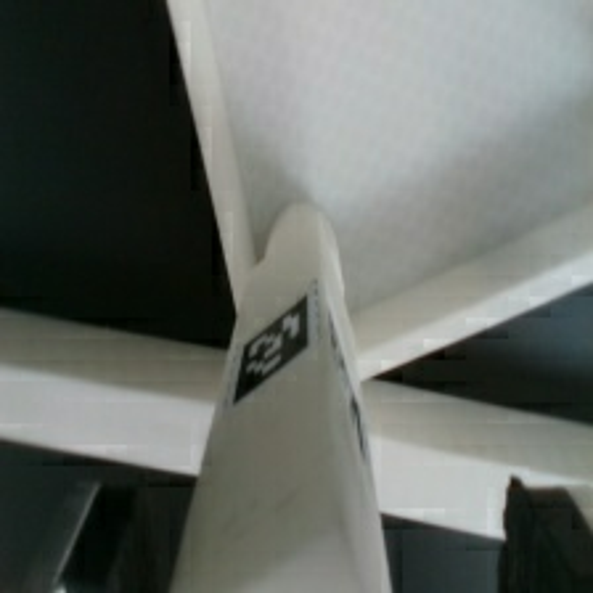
distance from camera to the point at (358, 33)?
16.7cm
Could you estimate how far the point at (565, 189) is from the camera?
17.7cm
I'm trying to figure out if the point at (390, 393) or the point at (236, 403) is closer to the camera. Which?
the point at (236, 403)
which is nearer, the point at (305, 279) or the point at (448, 324)
the point at (305, 279)
What's the depth to the point at (218, 342)?
19.5cm
